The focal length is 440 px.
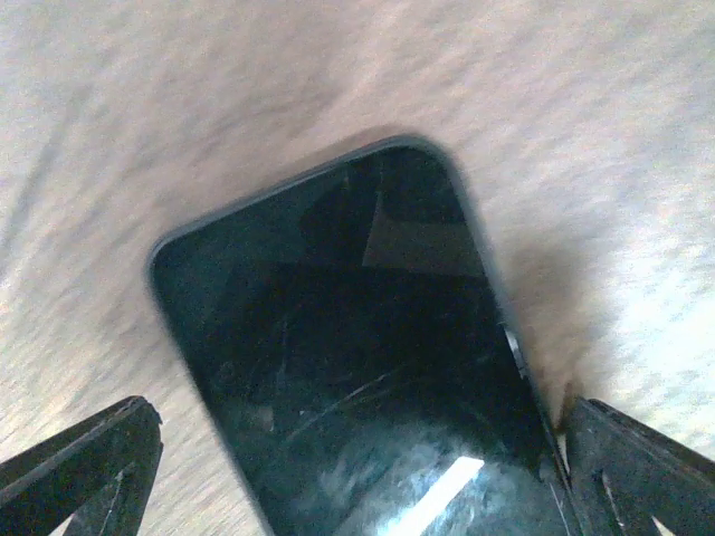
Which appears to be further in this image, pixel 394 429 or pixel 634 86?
pixel 394 429

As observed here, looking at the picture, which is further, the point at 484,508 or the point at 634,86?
the point at 484,508

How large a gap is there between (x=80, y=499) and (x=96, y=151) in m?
0.07

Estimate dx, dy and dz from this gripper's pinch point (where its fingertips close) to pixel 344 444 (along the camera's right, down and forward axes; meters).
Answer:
(-0.004, 0.007, 0.008)

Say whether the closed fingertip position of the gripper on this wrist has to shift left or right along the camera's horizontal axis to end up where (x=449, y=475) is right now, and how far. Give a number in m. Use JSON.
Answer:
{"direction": "right", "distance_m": 0.020}

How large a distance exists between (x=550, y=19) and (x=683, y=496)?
8.1 cm

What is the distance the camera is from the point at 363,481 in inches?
4.09

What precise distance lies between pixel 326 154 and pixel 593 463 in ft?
0.27

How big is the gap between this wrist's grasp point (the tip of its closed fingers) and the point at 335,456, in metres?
0.01

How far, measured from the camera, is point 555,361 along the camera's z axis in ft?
0.31

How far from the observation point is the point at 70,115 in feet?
0.31

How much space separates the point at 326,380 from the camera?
0.10 m

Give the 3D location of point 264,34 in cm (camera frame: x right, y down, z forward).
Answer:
(-1.8, -4.6, 8.6)

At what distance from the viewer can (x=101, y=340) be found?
10.8 cm

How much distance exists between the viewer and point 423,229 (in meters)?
0.09

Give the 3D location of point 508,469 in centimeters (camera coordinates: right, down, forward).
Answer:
(3.5, 4.6, 9.9)

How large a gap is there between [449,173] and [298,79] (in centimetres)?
3.6

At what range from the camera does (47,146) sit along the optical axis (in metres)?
0.10

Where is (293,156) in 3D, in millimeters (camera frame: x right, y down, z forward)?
(-13, -23, 91)

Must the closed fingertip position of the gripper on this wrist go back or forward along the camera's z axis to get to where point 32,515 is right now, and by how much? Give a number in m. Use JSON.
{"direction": "back", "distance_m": 0.035}

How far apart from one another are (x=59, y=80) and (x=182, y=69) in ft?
0.09

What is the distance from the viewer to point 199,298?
100 mm

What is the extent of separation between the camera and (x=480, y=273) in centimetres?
9.1
